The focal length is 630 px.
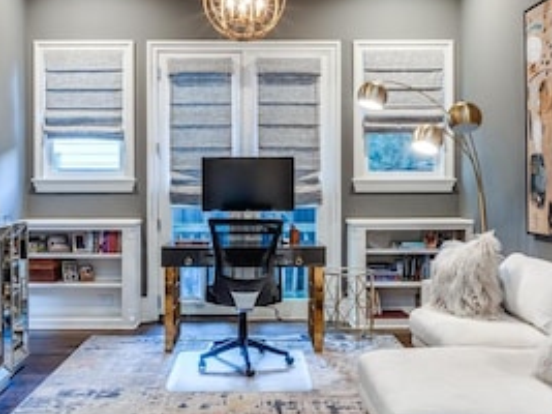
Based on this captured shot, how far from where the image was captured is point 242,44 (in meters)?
5.31

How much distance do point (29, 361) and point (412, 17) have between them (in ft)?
13.3

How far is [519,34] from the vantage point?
4198 mm

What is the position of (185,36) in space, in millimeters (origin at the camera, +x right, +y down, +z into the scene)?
(-784, -1462, 5295)

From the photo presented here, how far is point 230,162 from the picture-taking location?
503cm

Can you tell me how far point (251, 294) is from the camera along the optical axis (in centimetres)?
408

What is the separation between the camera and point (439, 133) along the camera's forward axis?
4.39 m

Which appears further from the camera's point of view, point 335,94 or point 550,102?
point 335,94

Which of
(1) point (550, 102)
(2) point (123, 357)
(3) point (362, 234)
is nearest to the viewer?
(1) point (550, 102)

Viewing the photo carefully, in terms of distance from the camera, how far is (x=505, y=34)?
4.44 metres

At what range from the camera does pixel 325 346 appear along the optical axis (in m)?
4.71

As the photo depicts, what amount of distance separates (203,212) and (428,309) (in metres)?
2.17

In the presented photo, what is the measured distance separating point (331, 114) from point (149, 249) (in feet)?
6.33

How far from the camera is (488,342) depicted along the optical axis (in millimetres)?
3400

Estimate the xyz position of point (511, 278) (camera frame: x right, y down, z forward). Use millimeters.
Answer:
(1392, 419, 3819)

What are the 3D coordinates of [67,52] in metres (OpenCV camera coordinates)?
(-1.79, -1.32, 5.25)

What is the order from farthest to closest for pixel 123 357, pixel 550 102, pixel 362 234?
pixel 362 234 > pixel 123 357 > pixel 550 102

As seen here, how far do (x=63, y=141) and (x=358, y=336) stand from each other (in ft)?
9.68

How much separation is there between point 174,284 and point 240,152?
131 cm

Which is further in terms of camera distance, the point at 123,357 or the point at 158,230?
the point at 158,230

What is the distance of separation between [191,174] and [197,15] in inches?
53.4

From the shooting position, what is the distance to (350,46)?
5363mm
